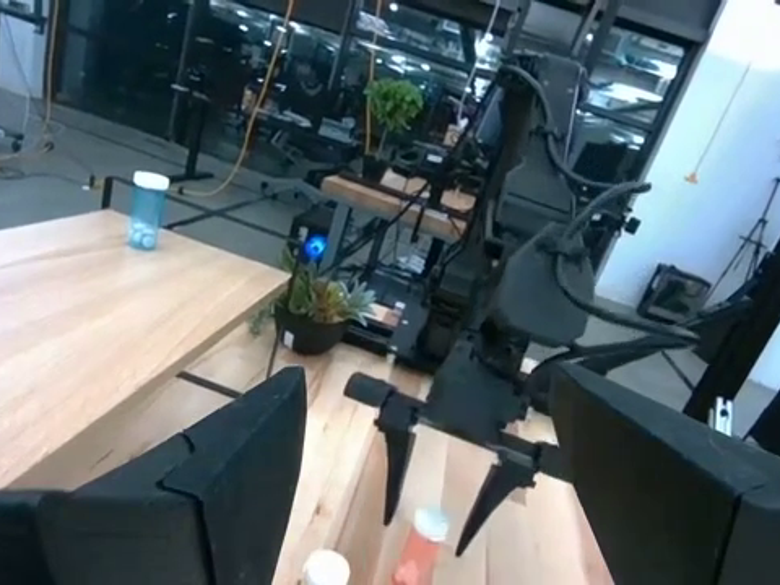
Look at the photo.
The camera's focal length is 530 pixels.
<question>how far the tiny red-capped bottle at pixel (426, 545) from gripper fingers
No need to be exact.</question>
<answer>31 centimetres</answer>
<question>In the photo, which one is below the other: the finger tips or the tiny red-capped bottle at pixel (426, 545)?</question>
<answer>the tiny red-capped bottle at pixel (426, 545)</answer>
